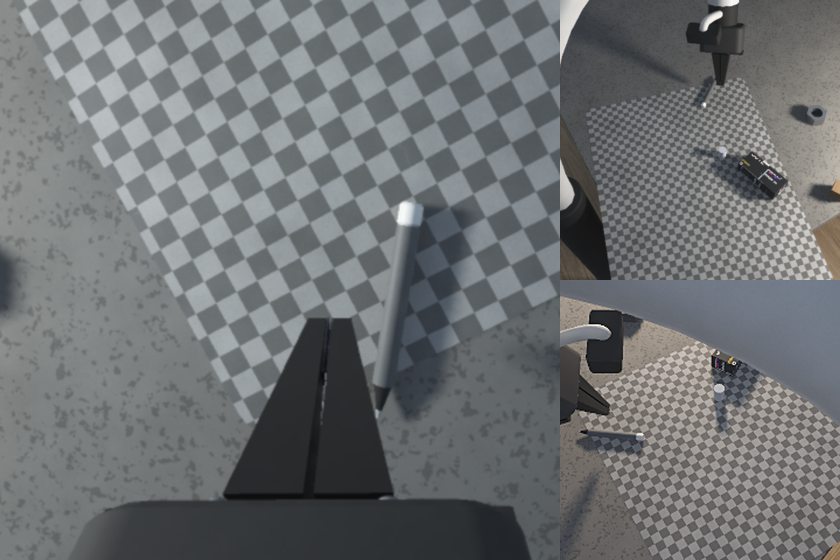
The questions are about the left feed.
The camera sees the pen @ (396,302) at a depth of 17.7 cm.
The camera sees the spot at pixel (206,493) at a depth of 22.6 cm.
The camera sees the spot at pixel (307,236) at a depth of 19.5 cm.
The camera sees the spot at pixel (141,190) at a depth of 21.5 cm.
The camera sees the spot at pixel (283,303) at a depth of 20.2 cm.
